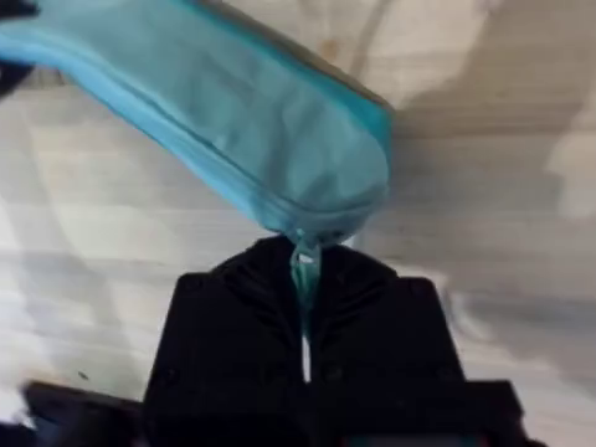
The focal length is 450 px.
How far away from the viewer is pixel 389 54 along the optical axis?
9.50 inches

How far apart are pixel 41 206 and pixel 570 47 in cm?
38.5

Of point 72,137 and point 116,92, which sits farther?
point 72,137

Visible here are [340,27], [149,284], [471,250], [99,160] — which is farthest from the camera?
[149,284]

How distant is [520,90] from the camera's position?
0.744ft

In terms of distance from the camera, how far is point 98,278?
38.5 cm

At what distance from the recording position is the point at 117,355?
0.41 metres

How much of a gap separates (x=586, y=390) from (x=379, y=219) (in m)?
0.16

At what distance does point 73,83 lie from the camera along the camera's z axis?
319 mm

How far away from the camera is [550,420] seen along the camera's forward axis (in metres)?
0.29

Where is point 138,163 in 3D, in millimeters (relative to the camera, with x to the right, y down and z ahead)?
(-114, -43, 325)

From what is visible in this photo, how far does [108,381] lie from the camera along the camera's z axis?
43.1cm

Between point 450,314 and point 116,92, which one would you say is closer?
point 116,92

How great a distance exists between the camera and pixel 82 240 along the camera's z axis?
37.4 cm

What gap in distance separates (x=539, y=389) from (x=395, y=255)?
0.408 ft

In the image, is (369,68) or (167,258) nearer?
(369,68)

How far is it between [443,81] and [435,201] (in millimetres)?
68

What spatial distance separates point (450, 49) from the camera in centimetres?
23.1

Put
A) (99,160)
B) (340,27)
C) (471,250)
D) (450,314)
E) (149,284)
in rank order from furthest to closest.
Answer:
(149,284) → (99,160) → (450,314) → (471,250) → (340,27)

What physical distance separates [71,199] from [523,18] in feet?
1.09

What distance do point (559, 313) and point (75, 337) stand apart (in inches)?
15.61

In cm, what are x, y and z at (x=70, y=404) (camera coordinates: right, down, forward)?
(-22.1, 17.6, 44.5)

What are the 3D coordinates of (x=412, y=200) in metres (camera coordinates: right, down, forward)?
(0.068, -0.014, 0.267)
